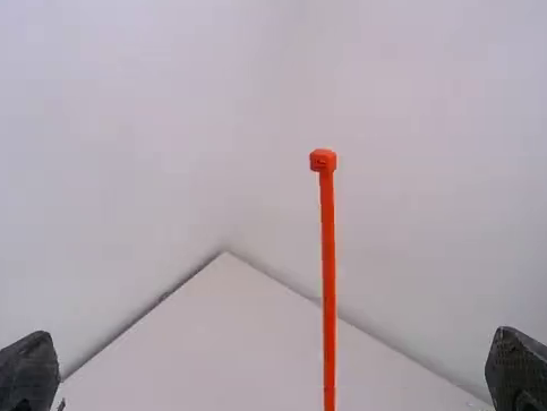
Find the depth of the point at (x=238, y=308). Answer: 93 cm
Compare the point at (x=140, y=114) with the point at (x=376, y=77): which one is closer to the camera? Answer: the point at (x=140, y=114)
Looking at this photo, what's the depth of the point at (x=429, y=150)? Answer: 83 cm
Which is further into the scene, the point at (x=263, y=314) or the point at (x=84, y=328)? Answer: the point at (x=263, y=314)
distance from camera to the point at (x=161, y=299)? Answer: 87 cm
